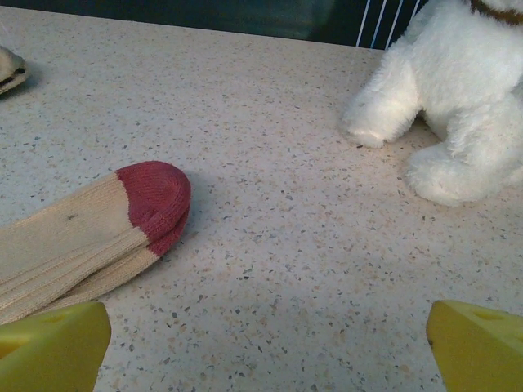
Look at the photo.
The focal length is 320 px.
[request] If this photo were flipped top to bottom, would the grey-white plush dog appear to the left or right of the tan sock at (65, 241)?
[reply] right
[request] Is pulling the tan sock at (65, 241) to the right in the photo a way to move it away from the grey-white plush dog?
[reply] no
